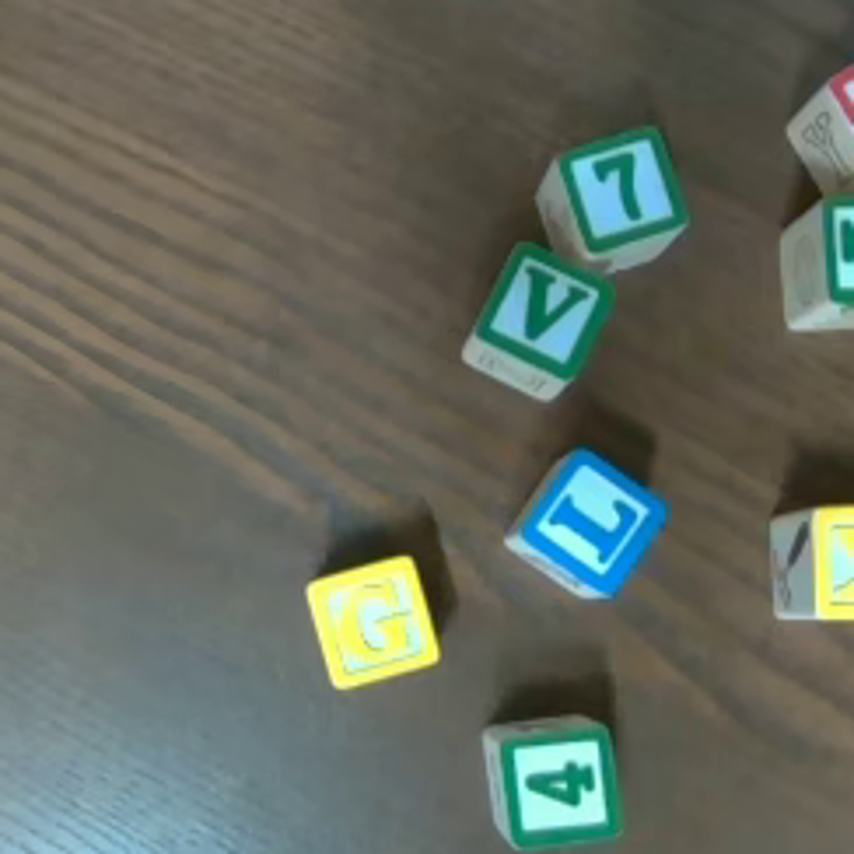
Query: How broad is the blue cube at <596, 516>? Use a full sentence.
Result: The width across the blue cube at <596, 516> works out to 3.3 centimetres.
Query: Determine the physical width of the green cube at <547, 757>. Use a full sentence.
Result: A gripper closing on the green cube at <547, 757> needs an opening of about 3.3 centimetres.
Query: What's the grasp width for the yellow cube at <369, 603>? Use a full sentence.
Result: Edge to edge, the yellow cube at <369, 603> spans 3.1 centimetres.
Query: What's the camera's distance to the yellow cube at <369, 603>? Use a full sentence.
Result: From the lens, the yellow cube at <369, 603> is about 30.7 centimetres away.
